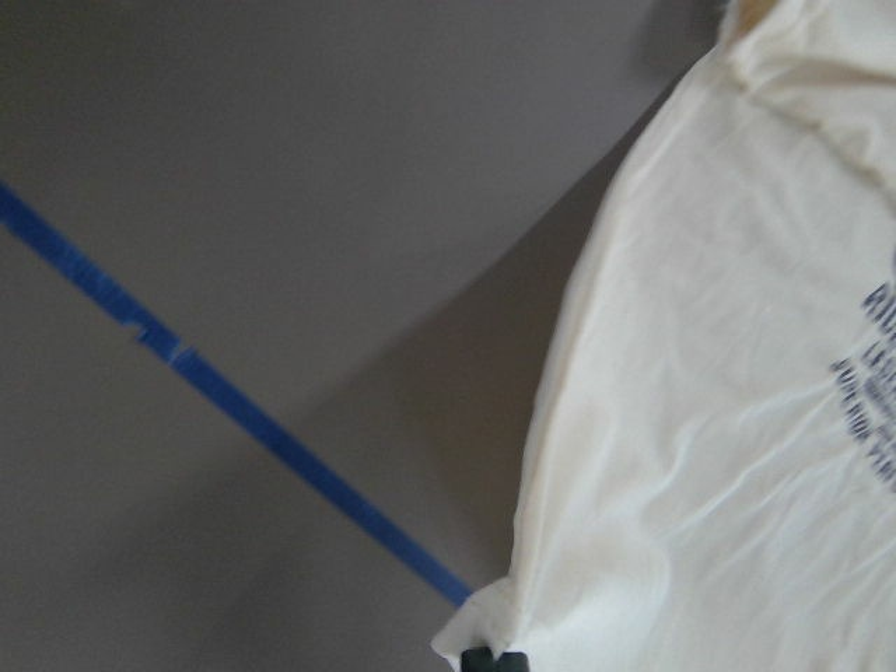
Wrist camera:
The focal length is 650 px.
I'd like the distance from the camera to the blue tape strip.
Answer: As far as I can tell, the blue tape strip is 8.4 in from the camera.
